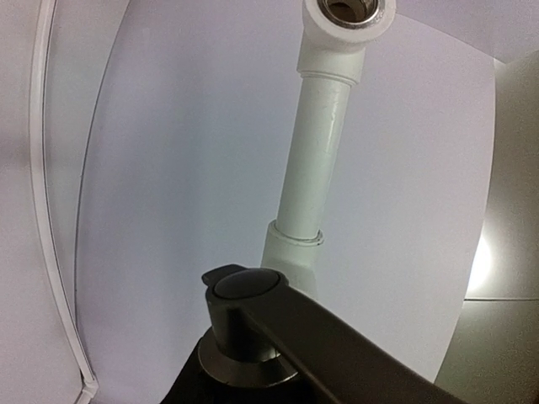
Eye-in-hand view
What horizontal-and-vertical displacement aligns the gripper with the white pipe @ (317, 151)?
Move 2.9 cm right and 4.8 cm up to align with the white pipe @ (317, 151).
Looking through the gripper camera, what's the vertical distance between the gripper's aim line and the faucet @ (253, 294)?
Roughly 4.0 cm up.
How far does the TCP still need to travel forward to reach the level of the white pipe @ (317, 151)?
7.8 cm from the fingertips.
Which way, and how far, should the hand shift sideways to be centered on the faucet @ (253, 294)?
Approximately 0.2 cm left.
